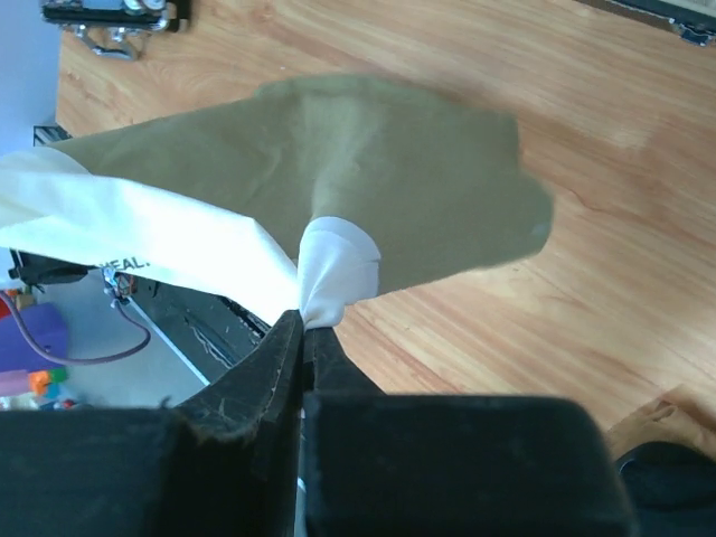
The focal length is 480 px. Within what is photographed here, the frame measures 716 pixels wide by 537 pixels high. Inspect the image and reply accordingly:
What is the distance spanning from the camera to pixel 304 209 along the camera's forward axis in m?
0.293

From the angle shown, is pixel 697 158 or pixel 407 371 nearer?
pixel 697 158

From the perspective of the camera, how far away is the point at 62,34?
2.226 ft

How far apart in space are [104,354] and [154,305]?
216 millimetres

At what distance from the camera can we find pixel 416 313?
1.368 ft

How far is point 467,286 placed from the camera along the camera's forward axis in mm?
385

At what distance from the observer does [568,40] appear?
0.313m

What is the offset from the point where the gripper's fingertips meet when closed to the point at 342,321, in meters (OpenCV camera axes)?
(0.001, 0.034, 0.318)

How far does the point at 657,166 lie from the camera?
0.300 m

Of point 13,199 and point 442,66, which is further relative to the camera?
point 442,66

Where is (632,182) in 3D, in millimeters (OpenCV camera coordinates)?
(170, -53, 309)

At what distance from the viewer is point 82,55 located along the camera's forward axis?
0.655m

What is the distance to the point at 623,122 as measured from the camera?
1.002ft

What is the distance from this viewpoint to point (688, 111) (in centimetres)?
28.7

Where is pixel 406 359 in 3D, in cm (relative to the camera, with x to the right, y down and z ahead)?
(4.2, 8.1, 43.1)

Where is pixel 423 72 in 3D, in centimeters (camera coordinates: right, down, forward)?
(5.0, -15.1, 37.2)

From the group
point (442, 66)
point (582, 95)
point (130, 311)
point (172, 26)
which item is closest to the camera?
point (582, 95)

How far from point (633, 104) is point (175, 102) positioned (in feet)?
1.542

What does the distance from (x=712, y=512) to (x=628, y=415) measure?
7.0cm

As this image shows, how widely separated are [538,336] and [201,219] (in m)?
0.262

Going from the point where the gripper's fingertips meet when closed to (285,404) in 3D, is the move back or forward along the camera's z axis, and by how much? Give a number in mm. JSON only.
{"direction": "back", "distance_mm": 62}

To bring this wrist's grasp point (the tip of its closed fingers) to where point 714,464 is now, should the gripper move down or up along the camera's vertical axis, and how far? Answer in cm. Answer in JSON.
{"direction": "down", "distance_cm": 9.6}

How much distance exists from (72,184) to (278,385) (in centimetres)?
19.6

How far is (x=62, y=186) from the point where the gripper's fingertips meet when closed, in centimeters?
16.1

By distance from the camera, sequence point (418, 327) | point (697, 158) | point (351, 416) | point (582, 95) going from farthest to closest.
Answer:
point (418, 327) > point (582, 95) > point (697, 158) > point (351, 416)

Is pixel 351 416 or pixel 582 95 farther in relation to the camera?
pixel 582 95

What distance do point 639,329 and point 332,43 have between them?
0.324 m
